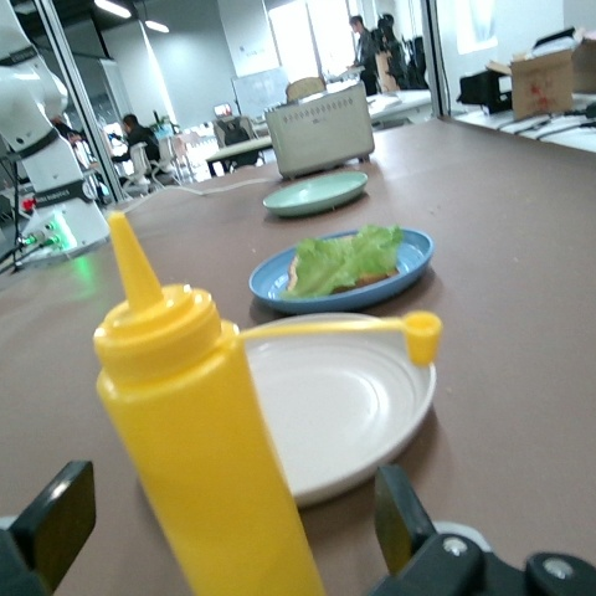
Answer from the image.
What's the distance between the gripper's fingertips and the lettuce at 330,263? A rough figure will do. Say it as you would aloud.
thirty-three centimetres
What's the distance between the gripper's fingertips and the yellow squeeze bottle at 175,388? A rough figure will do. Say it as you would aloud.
five centimetres
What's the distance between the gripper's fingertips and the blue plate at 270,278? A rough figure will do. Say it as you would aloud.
thirty-nine centimetres
